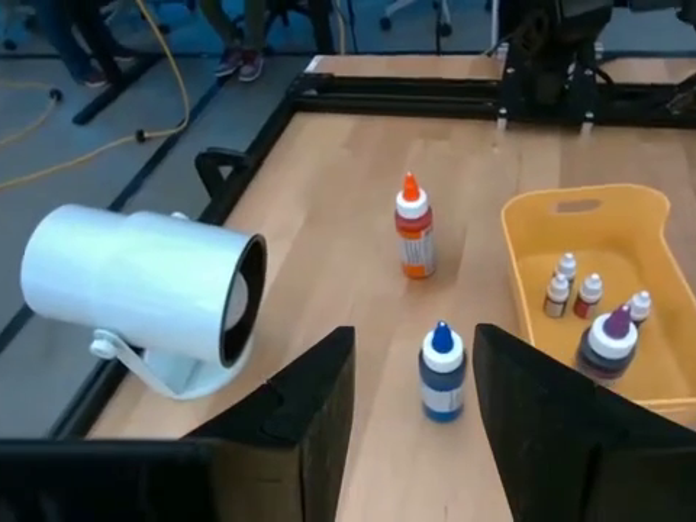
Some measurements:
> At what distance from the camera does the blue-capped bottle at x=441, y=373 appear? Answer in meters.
0.314 meters
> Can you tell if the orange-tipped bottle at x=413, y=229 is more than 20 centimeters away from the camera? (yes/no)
yes
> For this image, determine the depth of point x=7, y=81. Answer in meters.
3.242 meters
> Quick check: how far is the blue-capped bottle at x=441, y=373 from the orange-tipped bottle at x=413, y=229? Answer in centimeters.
15.1 centimeters
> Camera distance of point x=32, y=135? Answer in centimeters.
270.4 centimeters
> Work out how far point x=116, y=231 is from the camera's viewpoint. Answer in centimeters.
34.7 centimeters
